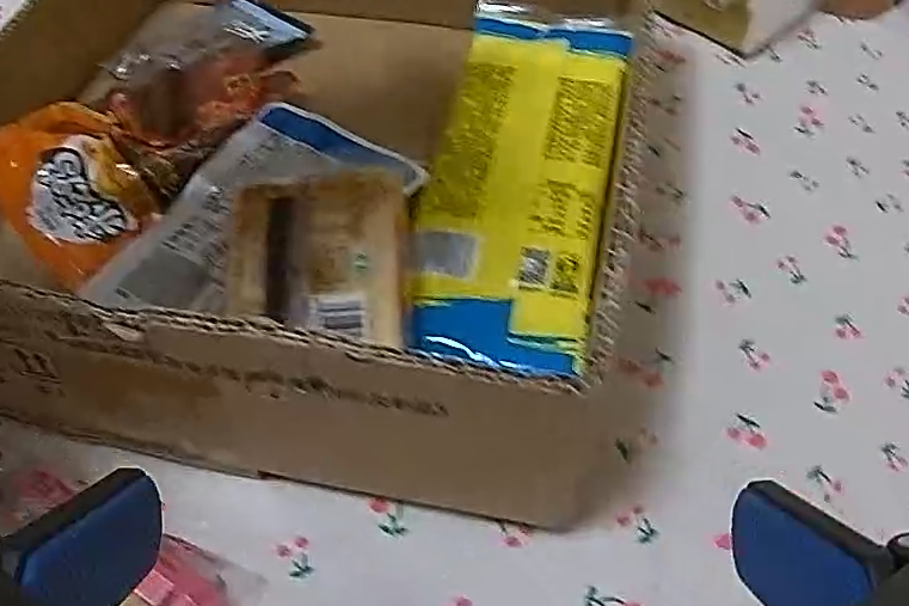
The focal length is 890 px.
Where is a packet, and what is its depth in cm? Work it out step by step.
Position in the image: (317, 252)
Opposite edges: (228, 254), (404, 259)
Span in the image = √((404 − 228)² + (259 − 254)²) = 176 px
Real span ≈ 5.7 cm
Depth = focal length × real span / span in the image = 890 × 5.7 / 176 = 28.8 cm
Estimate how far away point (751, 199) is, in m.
0.356
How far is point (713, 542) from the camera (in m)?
0.259
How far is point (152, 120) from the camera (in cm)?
32.8
